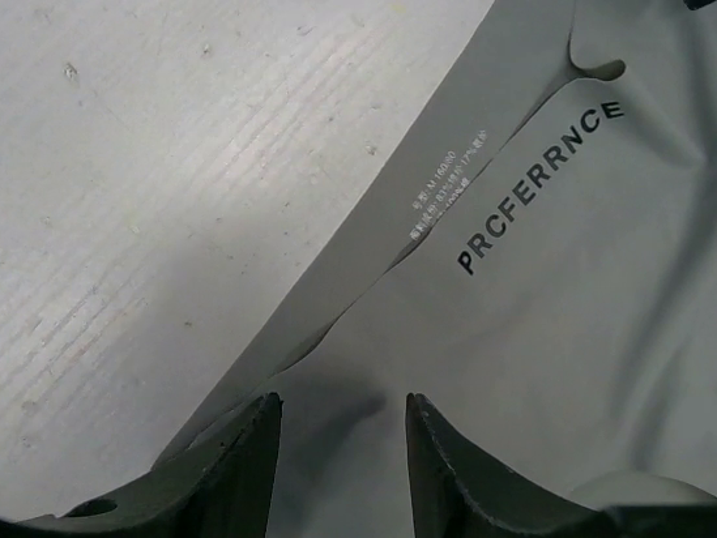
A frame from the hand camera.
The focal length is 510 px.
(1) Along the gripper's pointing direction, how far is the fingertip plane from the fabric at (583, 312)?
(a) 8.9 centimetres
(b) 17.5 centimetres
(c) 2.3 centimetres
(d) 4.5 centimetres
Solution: (d) 4.5 centimetres
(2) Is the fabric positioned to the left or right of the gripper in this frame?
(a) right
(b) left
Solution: (a) right
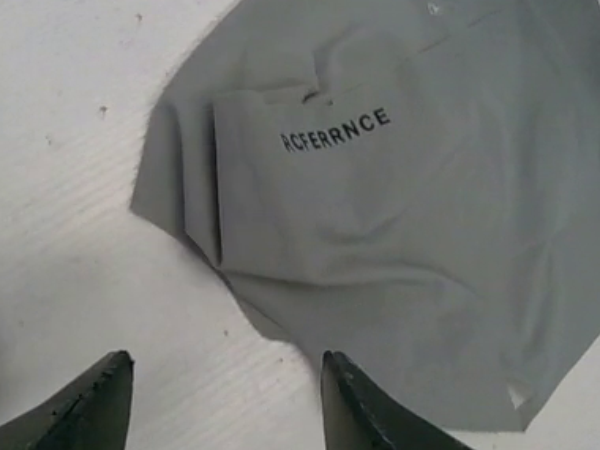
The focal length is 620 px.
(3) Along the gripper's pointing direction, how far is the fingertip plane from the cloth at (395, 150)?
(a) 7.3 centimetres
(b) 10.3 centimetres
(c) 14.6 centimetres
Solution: (c) 14.6 centimetres
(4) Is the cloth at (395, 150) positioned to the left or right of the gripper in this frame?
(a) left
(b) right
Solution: (b) right
